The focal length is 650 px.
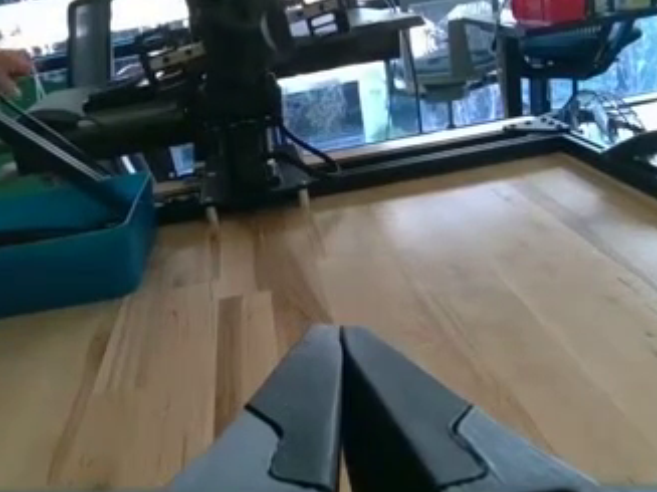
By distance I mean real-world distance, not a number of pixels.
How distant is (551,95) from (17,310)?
3.115 m

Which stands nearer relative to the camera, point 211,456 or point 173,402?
point 211,456

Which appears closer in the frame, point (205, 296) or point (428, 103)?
point (205, 296)

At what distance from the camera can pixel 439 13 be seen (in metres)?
3.349

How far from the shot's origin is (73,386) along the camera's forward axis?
45.9 centimetres

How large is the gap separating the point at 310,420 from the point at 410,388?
16 mm

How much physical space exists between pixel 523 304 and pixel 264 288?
21.3 centimetres

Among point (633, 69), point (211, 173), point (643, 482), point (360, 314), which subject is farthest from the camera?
point (633, 69)

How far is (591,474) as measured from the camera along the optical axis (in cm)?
32.5

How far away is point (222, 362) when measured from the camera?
18.16 inches

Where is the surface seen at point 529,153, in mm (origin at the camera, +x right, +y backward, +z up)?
(240, -798, 111)

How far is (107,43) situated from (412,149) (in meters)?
1.203

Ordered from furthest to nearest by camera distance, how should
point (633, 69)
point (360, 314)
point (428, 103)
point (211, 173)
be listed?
point (633, 69)
point (428, 103)
point (211, 173)
point (360, 314)

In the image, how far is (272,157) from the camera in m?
0.764

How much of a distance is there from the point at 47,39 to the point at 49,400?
3.560 m

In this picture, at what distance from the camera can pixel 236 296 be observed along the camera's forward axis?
21.93 inches

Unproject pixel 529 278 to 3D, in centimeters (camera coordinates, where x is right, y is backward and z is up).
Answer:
(15.5, -51.7, -2.5)

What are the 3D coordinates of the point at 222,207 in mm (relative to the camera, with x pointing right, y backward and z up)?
(-126, -757, 45)

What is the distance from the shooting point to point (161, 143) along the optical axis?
1.108 meters

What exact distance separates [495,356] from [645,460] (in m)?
0.115

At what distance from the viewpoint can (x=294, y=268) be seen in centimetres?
59.3

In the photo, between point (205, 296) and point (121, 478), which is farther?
point (205, 296)

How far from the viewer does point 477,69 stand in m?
3.238
